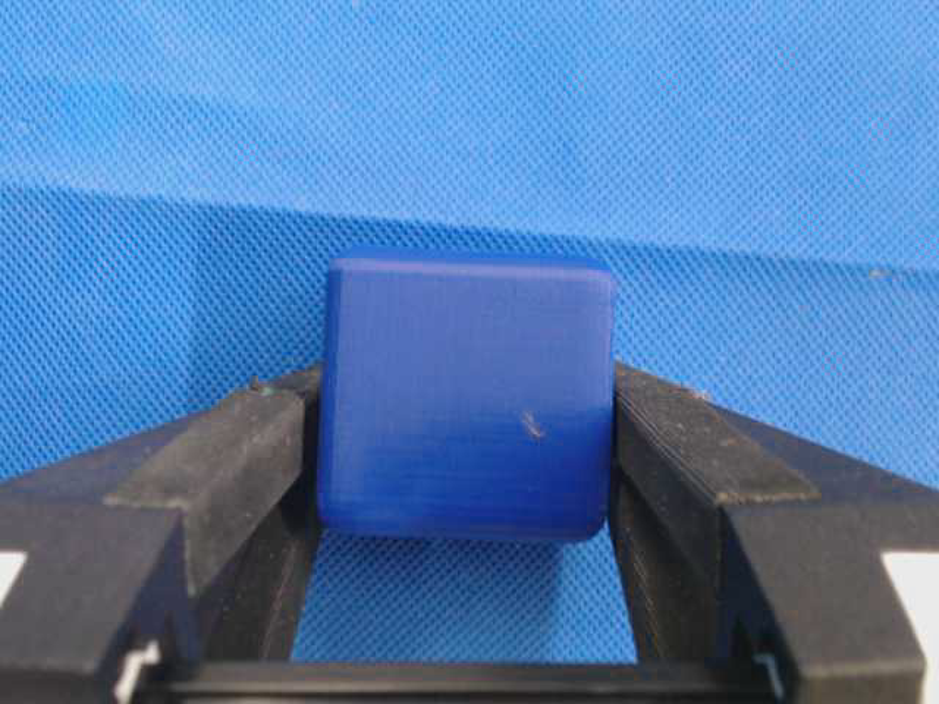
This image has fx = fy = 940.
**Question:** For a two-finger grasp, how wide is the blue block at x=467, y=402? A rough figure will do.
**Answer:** approximately 4 centimetres

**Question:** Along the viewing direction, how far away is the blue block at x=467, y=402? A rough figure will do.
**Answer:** approximately 14 centimetres

